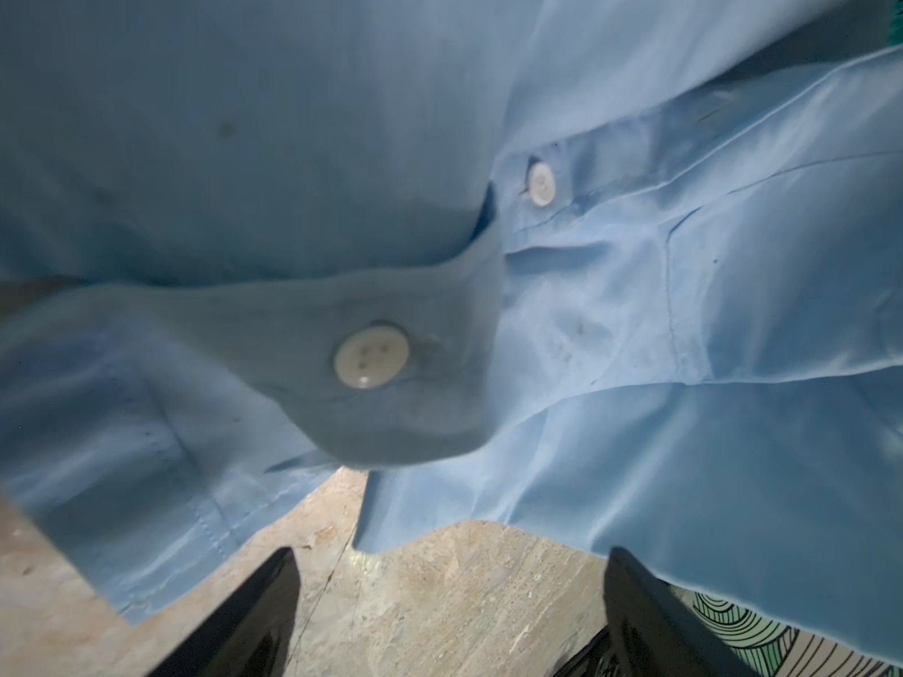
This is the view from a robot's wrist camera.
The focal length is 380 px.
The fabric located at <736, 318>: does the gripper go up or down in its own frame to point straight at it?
Go up.

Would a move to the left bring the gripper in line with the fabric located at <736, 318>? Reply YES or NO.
NO

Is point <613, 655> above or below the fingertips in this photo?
In the photo, point <613, 655> is below the fingertips.

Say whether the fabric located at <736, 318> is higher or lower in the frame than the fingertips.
The fabric located at <736, 318> is higher in the frame.

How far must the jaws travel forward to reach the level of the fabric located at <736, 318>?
Roughly 9.7 cm ahead of the tips.

